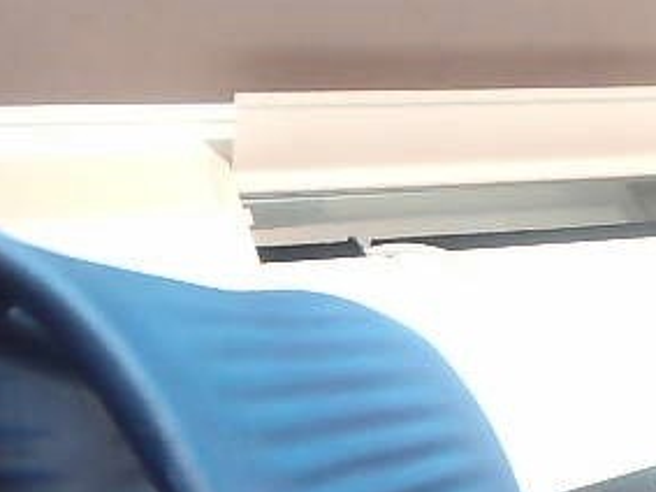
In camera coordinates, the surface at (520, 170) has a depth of 759 mm.
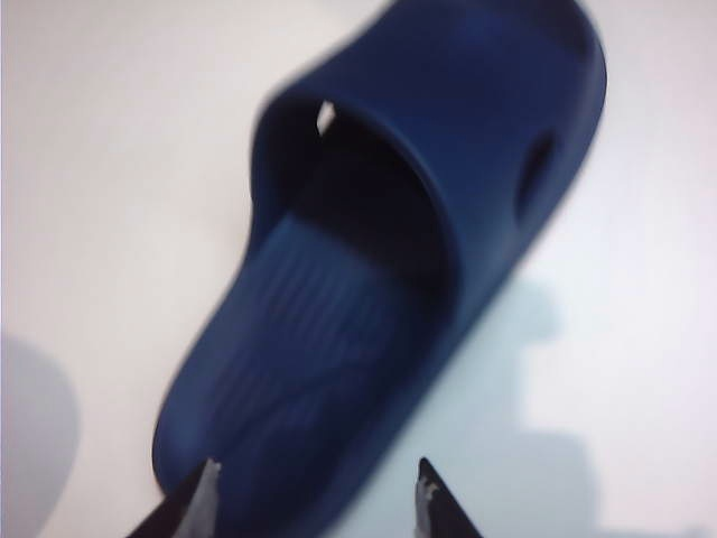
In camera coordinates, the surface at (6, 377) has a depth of 283 mm.
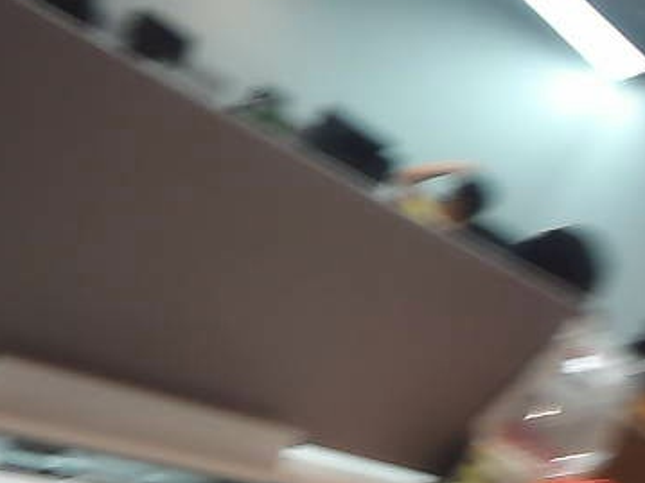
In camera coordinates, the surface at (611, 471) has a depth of 1119 mm.
